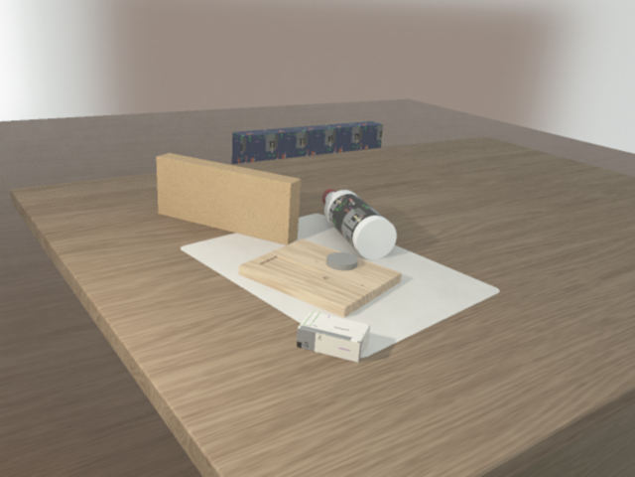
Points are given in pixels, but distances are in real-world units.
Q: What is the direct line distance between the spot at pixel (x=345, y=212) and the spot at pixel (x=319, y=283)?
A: 18.4 cm.
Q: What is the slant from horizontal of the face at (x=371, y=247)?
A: 90 deg.
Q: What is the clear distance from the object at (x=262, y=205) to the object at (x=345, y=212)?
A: 5.8 cm.
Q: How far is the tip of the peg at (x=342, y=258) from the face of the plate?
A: 0.8 cm.
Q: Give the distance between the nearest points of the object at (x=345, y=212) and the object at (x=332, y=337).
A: 21.5 cm.
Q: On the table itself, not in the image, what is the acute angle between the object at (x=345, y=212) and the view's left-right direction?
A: 71 deg.
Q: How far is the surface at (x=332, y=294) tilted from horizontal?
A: 0 deg.
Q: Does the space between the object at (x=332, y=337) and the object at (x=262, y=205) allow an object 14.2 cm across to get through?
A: Yes.
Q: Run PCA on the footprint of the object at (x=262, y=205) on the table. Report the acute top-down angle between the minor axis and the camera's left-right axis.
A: 66 deg.
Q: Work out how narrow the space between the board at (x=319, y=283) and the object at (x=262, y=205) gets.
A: 1.8 cm.
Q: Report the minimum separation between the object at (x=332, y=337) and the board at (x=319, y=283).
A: 4.5 cm.
